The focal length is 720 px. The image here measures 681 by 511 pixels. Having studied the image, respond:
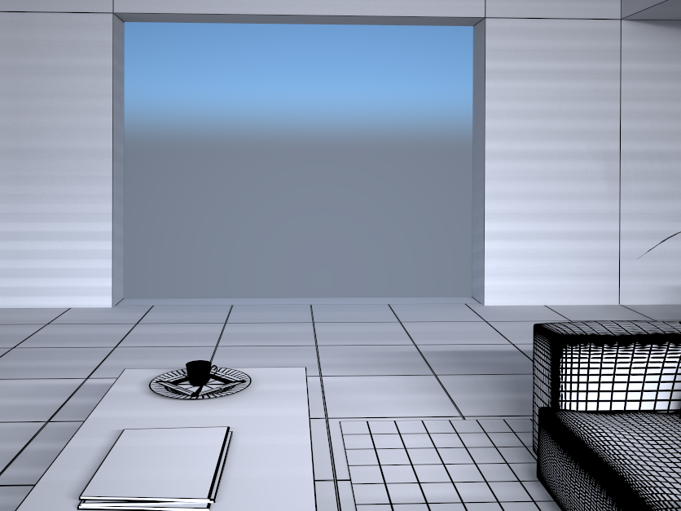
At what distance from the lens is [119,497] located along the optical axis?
1.62 m

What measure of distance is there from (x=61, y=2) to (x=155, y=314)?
2.43 meters

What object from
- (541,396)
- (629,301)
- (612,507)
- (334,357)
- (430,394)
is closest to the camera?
(612,507)

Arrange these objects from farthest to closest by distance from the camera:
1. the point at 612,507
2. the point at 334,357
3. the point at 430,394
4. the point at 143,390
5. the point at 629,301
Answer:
the point at 629,301 > the point at 334,357 > the point at 430,394 > the point at 143,390 > the point at 612,507

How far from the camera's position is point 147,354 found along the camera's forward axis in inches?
166

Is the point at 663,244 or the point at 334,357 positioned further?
the point at 663,244

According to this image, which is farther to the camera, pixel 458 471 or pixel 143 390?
pixel 458 471

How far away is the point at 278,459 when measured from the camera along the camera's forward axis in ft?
6.20

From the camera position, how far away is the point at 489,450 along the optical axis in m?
2.96

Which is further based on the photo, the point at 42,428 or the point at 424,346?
the point at 424,346

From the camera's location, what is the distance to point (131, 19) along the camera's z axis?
541 centimetres

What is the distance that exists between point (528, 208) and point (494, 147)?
0.54m

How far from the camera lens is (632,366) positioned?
8.27 ft

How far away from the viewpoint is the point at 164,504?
163 cm

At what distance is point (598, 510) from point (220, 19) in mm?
4540

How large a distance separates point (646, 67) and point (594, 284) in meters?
1.74

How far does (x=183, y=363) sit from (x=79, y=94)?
2.40m

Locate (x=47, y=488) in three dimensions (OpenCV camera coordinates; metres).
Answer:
(-0.67, 0.53, 1.72)

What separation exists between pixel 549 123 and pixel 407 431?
10.6ft

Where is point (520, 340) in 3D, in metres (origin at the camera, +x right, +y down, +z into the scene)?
(1.13, 0.52, 4.65)

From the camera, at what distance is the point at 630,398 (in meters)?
2.54

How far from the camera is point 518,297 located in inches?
224

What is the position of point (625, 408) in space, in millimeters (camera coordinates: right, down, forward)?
(960, 509, 2542)
